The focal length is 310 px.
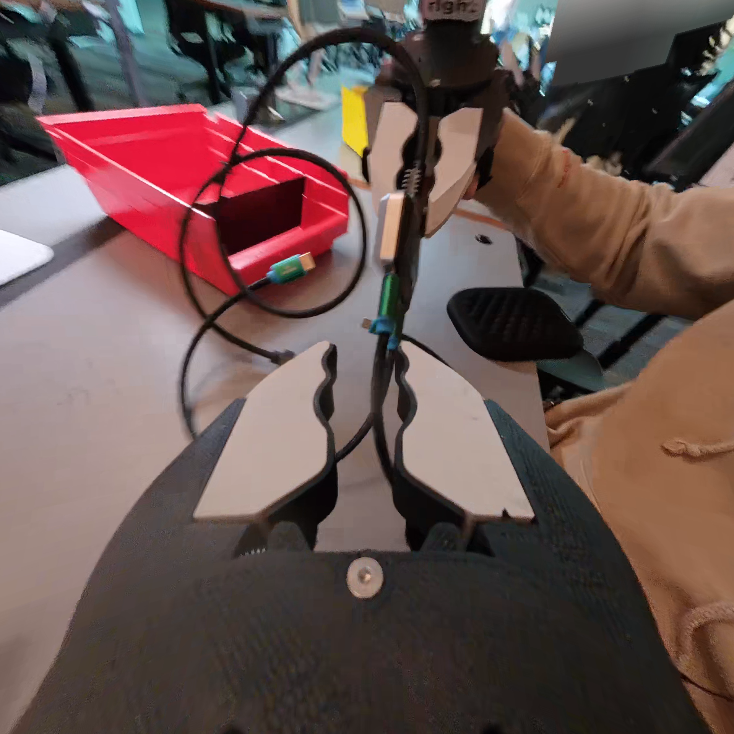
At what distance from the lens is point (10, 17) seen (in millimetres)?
1231

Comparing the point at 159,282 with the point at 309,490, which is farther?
the point at 159,282

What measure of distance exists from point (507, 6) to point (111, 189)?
469.4 cm

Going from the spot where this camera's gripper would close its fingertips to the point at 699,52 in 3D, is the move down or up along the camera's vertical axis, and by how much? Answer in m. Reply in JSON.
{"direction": "up", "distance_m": 0.680}

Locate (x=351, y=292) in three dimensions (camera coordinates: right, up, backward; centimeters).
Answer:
(-1.9, 9.1, -37.6)

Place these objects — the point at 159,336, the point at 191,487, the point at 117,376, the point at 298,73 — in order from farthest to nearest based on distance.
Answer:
the point at 298,73 → the point at 159,336 → the point at 117,376 → the point at 191,487

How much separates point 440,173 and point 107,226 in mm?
454

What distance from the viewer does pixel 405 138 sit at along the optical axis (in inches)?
8.30

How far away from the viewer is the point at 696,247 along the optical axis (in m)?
0.310

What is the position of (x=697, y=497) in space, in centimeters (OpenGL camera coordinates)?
(24.4, -9.6, -22.7)

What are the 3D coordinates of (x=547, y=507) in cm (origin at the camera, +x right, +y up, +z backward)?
(3.8, -2.9, -6.5)

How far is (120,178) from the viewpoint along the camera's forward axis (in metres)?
0.326

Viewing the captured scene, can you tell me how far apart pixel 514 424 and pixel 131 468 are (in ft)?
0.890

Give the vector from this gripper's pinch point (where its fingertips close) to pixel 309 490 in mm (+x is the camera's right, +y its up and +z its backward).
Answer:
(-12, -36, 76)

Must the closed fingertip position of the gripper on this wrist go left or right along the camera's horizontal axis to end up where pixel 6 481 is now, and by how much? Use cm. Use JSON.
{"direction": "left", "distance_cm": 25.0}

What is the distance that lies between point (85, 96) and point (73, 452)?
2.520 meters

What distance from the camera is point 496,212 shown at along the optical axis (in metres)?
0.363

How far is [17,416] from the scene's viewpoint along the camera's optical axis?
0.797ft

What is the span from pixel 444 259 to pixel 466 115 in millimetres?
306

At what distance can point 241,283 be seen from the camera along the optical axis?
0.314 metres

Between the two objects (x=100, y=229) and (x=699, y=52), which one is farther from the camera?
(x=699, y=52)

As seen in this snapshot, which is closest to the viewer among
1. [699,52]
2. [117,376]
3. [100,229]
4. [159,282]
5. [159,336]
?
[117,376]

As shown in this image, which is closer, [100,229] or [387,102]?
[387,102]

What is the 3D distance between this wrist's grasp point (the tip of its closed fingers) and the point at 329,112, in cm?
110.3

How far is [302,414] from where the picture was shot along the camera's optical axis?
0.286ft

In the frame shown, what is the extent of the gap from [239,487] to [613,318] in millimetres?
2354

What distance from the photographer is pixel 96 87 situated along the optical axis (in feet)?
9.190
